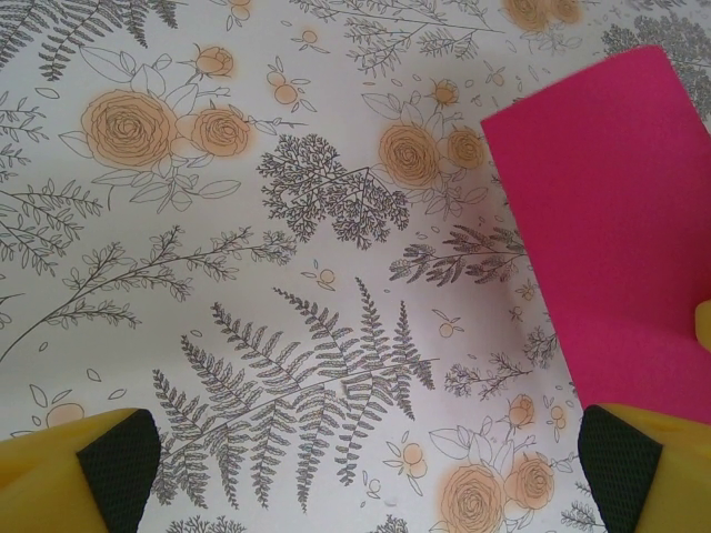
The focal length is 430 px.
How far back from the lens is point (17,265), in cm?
17.6

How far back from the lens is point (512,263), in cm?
26.7

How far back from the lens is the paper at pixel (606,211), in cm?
17.8

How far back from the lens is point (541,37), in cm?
32.1

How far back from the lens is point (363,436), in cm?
21.2

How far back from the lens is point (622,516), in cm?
7.9

